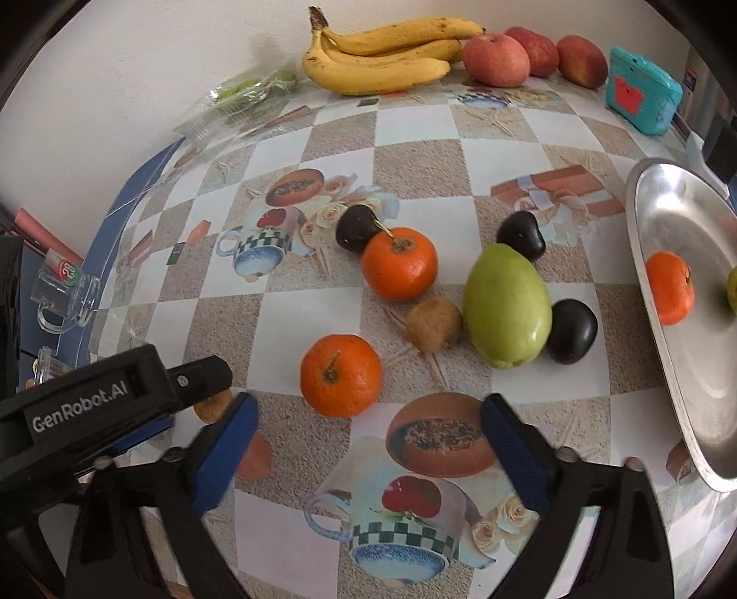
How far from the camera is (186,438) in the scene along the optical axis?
0.150m

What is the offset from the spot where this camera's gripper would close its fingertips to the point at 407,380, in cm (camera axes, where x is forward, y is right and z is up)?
(0.2, 1.8, 0.6)

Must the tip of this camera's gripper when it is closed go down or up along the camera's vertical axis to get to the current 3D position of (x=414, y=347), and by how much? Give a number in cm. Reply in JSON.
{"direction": "up", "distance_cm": 2.2}

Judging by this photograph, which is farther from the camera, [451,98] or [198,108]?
[198,108]

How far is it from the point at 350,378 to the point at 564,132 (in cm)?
25.5

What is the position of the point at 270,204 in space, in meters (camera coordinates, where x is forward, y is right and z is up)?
(0.204, -0.078, 0.090)

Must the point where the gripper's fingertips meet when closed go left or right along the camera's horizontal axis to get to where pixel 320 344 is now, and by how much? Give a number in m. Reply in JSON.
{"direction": "left", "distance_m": 0.021}

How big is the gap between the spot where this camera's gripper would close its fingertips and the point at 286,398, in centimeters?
4.7

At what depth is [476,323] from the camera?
10.6 cm

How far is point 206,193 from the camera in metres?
0.243

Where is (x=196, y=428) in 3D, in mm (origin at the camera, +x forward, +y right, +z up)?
(151, -112, -73)

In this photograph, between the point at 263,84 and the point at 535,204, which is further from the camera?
the point at 263,84

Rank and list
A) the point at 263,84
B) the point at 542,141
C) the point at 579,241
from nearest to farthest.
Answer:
the point at 579,241
the point at 542,141
the point at 263,84

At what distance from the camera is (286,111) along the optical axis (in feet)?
0.906

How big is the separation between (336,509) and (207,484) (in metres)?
0.075

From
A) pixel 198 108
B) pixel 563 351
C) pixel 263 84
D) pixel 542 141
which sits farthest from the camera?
pixel 198 108

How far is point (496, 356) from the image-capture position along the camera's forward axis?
10.2 centimetres

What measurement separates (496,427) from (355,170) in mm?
188

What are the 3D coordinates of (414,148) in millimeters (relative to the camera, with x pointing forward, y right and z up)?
(182, 35, 126)

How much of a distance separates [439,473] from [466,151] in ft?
0.665

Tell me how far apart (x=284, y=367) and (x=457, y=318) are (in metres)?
0.094

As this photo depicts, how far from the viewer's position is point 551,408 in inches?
4.19

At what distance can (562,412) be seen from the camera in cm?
10.4

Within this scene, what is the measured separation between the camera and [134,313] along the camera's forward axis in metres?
0.217

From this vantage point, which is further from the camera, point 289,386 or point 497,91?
point 497,91

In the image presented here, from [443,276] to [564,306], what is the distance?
65mm

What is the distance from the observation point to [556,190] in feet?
0.466
